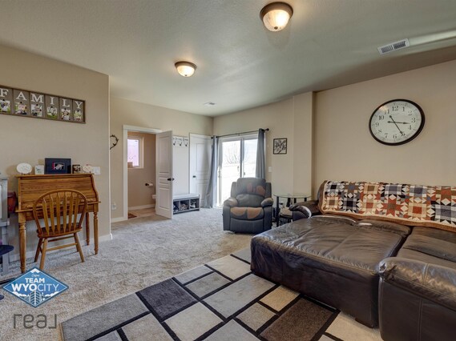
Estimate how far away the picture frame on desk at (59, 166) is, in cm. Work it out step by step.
Endpoints: (44, 166), (71, 166)
Actual size ≈ 37.3 cm
Size in the image = 71 - 44 = 27 px
Focal length ≈ 210 px
Depth = focal length · actual size / size in the image = 210 · 37.3 / 27 = 290.1 cm
